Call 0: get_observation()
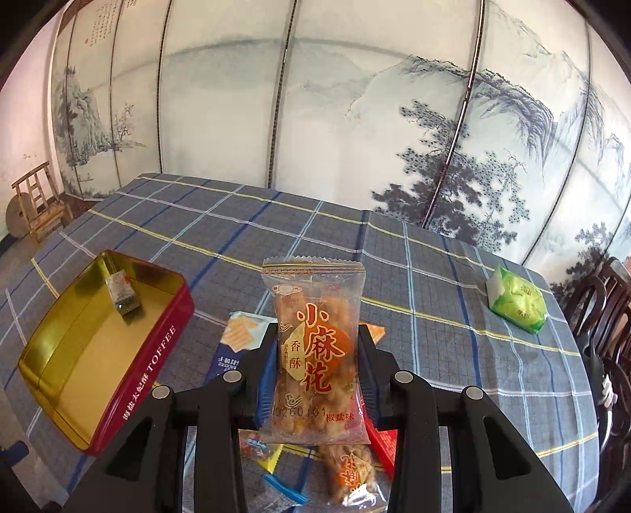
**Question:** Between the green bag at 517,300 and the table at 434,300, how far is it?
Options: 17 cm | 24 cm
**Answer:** 17 cm

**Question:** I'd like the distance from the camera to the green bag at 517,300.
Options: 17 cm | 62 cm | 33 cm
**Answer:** 33 cm

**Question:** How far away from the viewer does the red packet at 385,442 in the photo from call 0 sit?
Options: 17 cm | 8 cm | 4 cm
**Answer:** 17 cm

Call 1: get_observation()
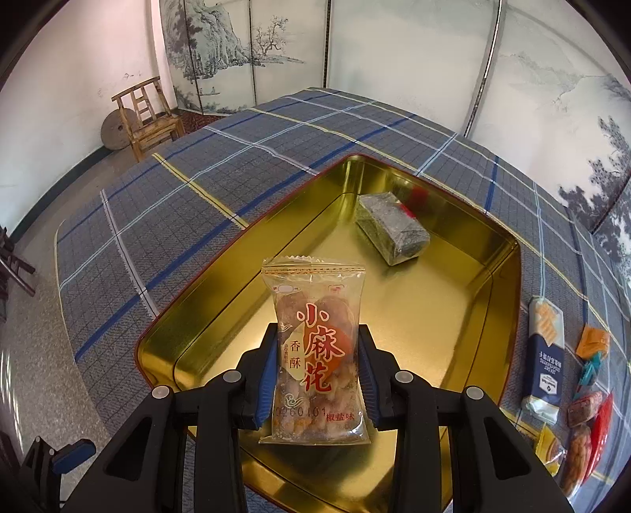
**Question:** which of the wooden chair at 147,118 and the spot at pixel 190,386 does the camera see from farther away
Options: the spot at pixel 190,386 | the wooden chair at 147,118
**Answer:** the wooden chair at 147,118

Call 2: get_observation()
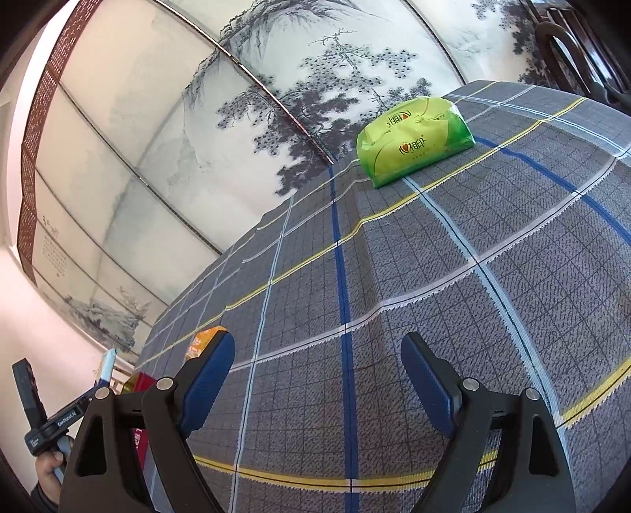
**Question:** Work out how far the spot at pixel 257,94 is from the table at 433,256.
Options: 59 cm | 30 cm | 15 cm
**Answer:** 59 cm

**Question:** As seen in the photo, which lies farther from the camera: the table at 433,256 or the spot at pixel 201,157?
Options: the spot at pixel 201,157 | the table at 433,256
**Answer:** the spot at pixel 201,157

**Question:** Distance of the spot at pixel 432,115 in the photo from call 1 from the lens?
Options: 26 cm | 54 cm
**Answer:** 54 cm

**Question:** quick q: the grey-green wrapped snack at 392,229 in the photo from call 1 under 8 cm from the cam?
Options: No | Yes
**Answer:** No

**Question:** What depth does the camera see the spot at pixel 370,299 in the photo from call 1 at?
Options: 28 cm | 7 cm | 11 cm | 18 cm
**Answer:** 18 cm

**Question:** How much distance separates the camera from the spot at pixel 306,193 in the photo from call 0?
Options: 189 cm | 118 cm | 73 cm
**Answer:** 73 cm

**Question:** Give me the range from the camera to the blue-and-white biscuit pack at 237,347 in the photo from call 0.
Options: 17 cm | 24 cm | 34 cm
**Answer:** 24 cm

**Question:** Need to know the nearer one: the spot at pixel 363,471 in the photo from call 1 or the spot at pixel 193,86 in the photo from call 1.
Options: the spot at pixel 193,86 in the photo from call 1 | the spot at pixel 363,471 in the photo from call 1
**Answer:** the spot at pixel 363,471 in the photo from call 1

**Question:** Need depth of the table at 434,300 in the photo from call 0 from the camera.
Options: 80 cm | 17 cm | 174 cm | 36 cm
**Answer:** 36 cm

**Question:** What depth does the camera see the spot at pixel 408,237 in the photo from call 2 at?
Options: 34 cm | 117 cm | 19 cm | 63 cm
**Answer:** 19 cm

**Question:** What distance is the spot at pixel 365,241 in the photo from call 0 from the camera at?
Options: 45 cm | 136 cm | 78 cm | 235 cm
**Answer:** 45 cm

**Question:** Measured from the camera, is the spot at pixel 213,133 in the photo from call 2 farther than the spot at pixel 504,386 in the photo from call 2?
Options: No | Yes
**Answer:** Yes

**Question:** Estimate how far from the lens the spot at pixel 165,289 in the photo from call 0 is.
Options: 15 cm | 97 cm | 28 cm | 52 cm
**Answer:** 28 cm

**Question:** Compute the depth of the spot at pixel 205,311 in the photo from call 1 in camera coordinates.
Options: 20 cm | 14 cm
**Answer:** 14 cm

